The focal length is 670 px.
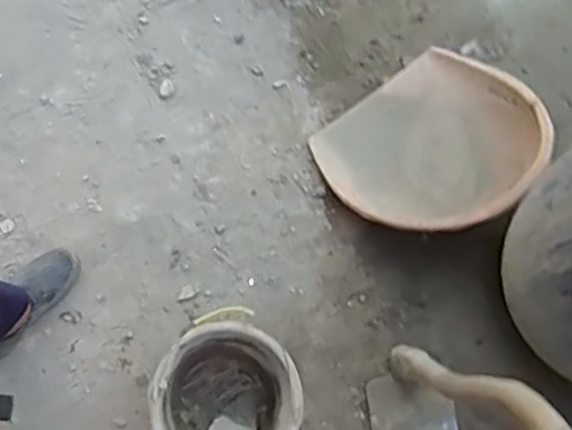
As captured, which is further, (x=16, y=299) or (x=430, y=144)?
(x=430, y=144)

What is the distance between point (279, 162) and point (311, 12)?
1.308ft

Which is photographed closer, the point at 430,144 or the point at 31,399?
the point at 31,399

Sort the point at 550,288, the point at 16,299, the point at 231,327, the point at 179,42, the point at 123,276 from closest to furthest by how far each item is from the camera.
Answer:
1. the point at 16,299
2. the point at 550,288
3. the point at 231,327
4. the point at 123,276
5. the point at 179,42

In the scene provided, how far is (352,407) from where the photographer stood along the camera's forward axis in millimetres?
1419

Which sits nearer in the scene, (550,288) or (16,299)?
(16,299)

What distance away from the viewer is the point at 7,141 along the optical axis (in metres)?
1.493

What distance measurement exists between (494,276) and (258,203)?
0.519 m

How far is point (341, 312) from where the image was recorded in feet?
4.824

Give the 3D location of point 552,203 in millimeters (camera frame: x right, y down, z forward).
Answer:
(415, -17, 1106)

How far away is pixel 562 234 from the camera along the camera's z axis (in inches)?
41.82

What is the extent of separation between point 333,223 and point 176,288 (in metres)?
0.376

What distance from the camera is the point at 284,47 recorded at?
1647 millimetres

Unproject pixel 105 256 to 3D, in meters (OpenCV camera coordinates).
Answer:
(-0.394, 0.089, 1.442)

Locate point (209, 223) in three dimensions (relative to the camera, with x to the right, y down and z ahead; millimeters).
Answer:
(-171, 19, 1492)

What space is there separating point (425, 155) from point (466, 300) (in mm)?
331

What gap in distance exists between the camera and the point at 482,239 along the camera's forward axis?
142.1 cm

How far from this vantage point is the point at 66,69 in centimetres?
155.1

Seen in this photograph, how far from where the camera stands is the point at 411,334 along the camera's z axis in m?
1.474

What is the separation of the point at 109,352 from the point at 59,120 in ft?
1.790

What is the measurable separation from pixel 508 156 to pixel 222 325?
716 millimetres

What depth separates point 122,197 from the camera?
148.4 centimetres

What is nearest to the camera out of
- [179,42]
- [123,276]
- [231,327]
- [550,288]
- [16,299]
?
[16,299]
